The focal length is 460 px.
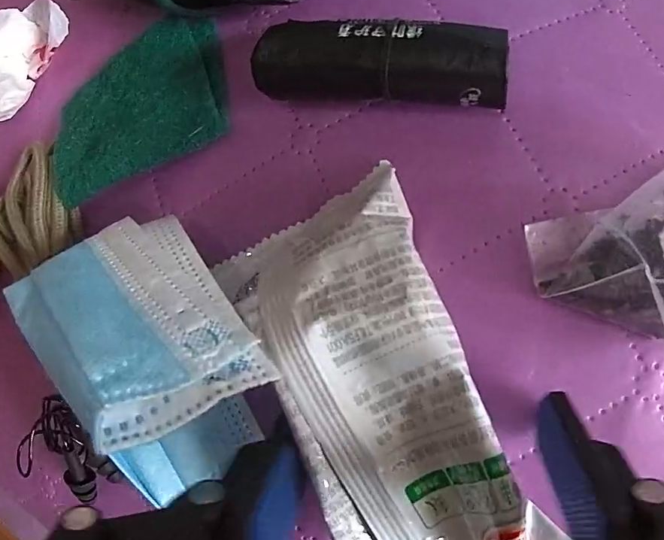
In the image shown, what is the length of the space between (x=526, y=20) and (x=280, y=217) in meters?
0.10

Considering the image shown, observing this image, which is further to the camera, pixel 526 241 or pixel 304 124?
pixel 304 124

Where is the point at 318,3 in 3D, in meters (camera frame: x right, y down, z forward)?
(-0.009, -0.090, 0.138)

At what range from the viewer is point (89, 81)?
0.15m

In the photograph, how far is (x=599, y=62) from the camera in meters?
0.11

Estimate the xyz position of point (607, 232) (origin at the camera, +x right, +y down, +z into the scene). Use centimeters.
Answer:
(6.8, -1.0, 10.0)

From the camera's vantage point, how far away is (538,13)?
11.7cm

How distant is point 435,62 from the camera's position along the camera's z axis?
0.10 metres

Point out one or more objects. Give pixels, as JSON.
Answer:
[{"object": "silver sachet", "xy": [394, 392]}]

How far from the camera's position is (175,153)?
5.43 inches

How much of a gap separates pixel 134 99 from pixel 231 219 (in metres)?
0.06

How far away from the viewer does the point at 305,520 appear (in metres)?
0.12

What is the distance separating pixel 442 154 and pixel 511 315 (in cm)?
4.6

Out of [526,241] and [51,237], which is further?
[51,237]

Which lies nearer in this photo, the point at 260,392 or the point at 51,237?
the point at 260,392

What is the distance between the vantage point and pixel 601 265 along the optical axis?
0.10 metres

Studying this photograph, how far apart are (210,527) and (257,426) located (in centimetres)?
5.0

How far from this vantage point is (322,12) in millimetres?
137
